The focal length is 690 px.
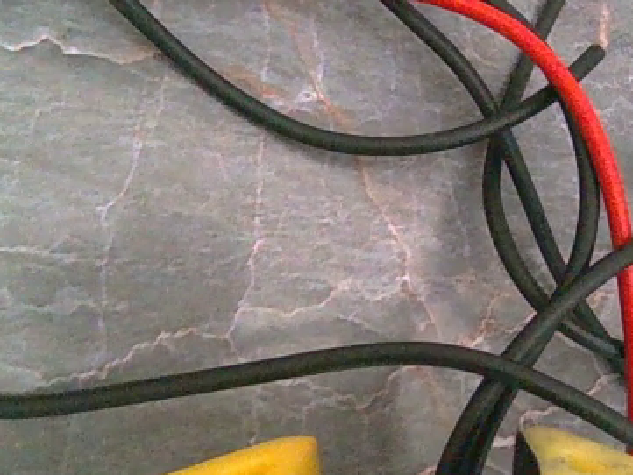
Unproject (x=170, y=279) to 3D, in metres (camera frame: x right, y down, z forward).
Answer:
(-0.022, 0.007, 0.113)

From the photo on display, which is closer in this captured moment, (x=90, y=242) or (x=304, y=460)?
(x=304, y=460)

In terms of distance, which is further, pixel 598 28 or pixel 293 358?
pixel 598 28

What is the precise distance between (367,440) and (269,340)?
24mm

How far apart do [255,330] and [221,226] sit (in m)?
0.018

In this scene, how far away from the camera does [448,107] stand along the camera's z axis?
4.91 inches

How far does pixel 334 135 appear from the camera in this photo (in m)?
0.116

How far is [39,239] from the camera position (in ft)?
0.357

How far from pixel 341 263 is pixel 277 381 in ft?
0.072

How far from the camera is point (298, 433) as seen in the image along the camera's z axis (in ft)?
0.379

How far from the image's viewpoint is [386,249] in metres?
0.121

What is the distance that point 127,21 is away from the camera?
0.113m

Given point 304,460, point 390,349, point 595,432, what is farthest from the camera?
point 595,432

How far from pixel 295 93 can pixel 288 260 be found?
28 millimetres

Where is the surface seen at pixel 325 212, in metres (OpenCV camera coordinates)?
(0.002, -0.004, 0.119)

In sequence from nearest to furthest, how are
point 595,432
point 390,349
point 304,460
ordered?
point 304,460
point 390,349
point 595,432

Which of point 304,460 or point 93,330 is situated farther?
point 93,330

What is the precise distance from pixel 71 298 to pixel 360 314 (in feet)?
0.149

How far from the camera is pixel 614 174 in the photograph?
0.102 m

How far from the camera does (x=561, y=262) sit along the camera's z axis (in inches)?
4.89

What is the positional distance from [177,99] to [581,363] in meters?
0.087

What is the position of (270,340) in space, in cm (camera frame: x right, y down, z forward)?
(-0.7, 1.7, 11.5)

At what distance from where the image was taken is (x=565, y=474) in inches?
2.94
